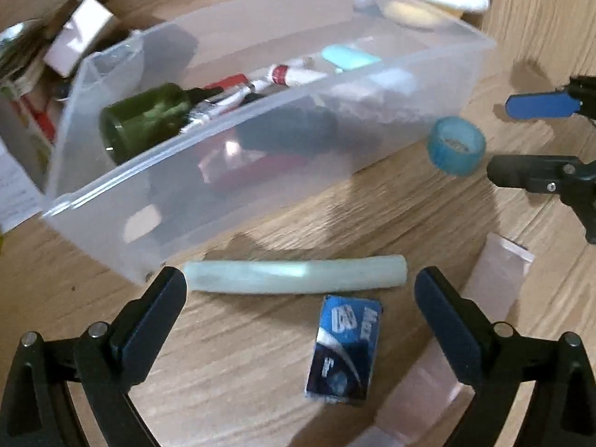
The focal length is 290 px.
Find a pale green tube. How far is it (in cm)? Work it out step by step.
Pixel: (297, 275)
Opposite edges: (293, 260), (294, 294)
Apparent span = √((294 − 293)² + (294 − 260)²) = 34 px
Physical span ≈ 1.6 cm
Depth = focal length × physical span / apparent span = 290 × 1.6 / 34 = 13.6 cm
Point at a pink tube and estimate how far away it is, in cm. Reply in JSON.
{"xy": [500, 275], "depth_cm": 12.3}
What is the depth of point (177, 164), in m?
0.098
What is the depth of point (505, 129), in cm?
19.0
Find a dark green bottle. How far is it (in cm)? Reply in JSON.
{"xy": [141, 120], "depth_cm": 14.3}
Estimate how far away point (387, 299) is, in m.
0.127
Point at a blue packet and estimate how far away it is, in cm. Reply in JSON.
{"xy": [344, 349], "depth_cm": 10.9}
